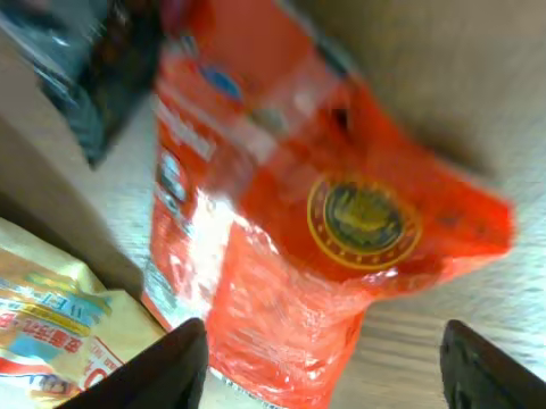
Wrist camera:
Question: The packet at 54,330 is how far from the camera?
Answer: 7.2 in

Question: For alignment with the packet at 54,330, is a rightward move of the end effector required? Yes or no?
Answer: No

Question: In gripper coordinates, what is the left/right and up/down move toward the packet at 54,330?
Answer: 5.3 in left; 2.5 in down

